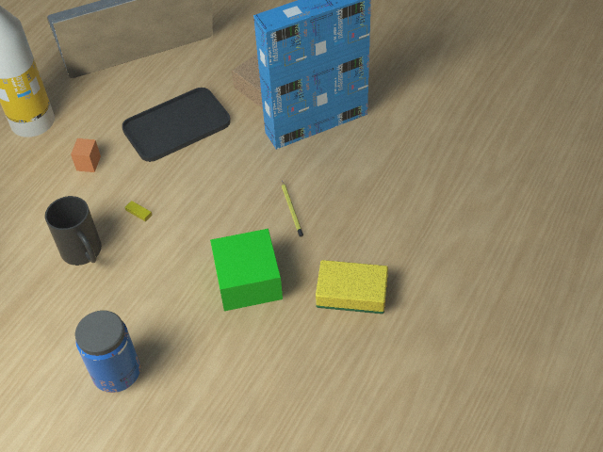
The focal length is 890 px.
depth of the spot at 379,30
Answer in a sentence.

The depth of the spot at 379,30 is 191 cm.

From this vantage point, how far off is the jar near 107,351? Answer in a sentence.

The distance between the camera and the jar near 107,351 comes out to 131 cm.

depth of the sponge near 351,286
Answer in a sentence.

The distance between the lens and the sponge near 351,286 is 147 cm.

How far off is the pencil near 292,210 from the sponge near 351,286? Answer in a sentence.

As the crow flies, the sponge near 351,286 to the pencil near 292,210 is 22 cm.

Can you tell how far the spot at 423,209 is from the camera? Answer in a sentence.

The distance between the camera and the spot at 423,209 comes out to 161 cm.

